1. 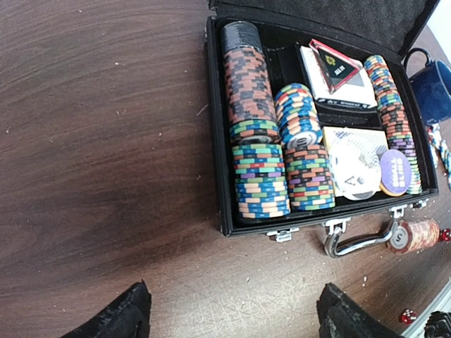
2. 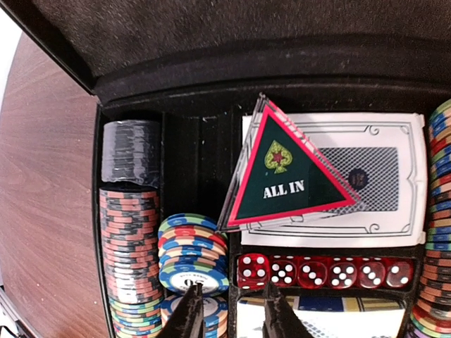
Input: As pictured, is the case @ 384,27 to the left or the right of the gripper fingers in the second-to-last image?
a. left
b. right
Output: b
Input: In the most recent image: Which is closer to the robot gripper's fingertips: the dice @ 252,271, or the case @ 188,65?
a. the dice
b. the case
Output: a
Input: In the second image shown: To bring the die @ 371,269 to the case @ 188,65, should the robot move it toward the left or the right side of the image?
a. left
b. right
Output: a
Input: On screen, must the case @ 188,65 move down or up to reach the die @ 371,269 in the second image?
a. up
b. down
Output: b
